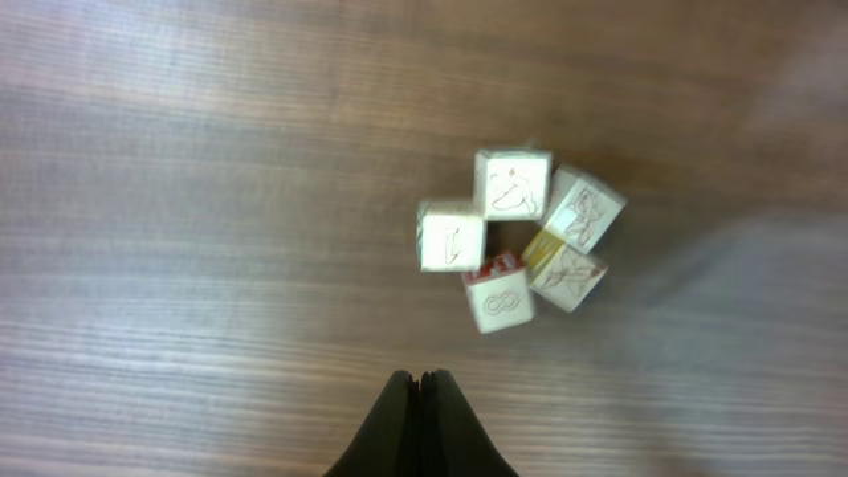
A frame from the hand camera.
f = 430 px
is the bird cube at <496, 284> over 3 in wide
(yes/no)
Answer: no
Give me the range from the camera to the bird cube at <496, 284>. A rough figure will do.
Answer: approx. 9 in
